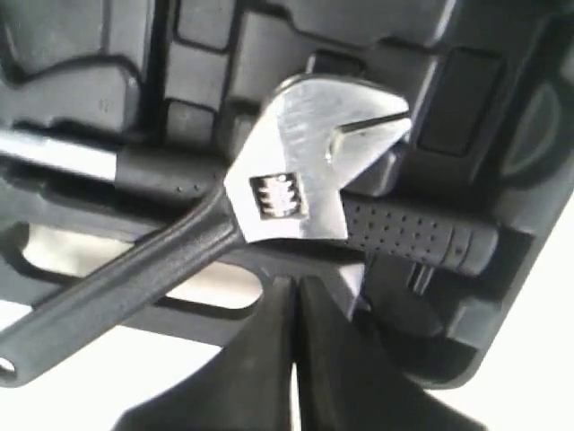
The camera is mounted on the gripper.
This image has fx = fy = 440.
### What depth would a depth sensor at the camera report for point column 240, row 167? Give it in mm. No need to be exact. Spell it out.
One hundred thirty-five millimetres.

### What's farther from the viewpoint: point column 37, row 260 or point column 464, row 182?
Point column 37, row 260.

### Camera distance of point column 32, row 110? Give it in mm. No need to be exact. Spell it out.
One hundred forty-one millimetres.

